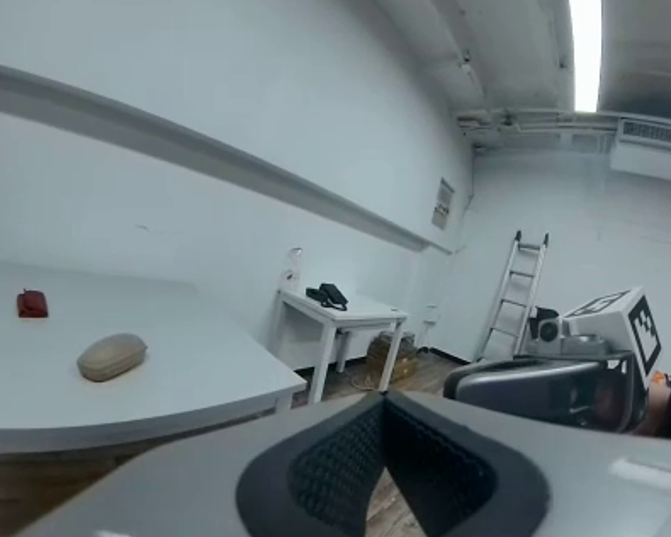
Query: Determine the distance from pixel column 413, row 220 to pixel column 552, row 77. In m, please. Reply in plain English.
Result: A string stretched from pixel column 413, row 220 to pixel column 552, row 77 would measure 1.75 m.
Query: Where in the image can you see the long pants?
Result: I don't see the long pants anywhere in the frame.
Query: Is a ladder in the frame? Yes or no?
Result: yes
